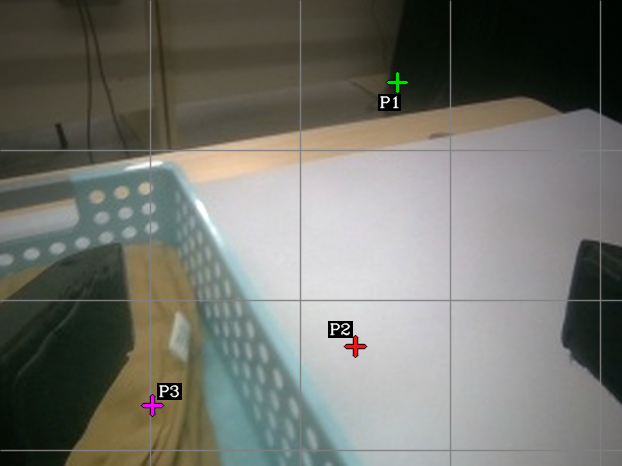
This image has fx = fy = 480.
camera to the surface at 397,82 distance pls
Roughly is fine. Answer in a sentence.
From where the picture was taken, the surface at 397,82 is about 64 in away.
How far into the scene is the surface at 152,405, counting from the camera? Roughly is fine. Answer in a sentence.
The distance from the camera to the surface at 152,405 comes out to 9 in.
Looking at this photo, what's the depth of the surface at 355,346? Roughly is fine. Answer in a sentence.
Seen from the camera, the surface at 355,346 lies at a depth of 12 in.
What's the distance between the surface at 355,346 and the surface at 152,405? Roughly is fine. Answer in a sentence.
A straight line from the surface at 355,346 to the surface at 152,405 would be 5 in long.
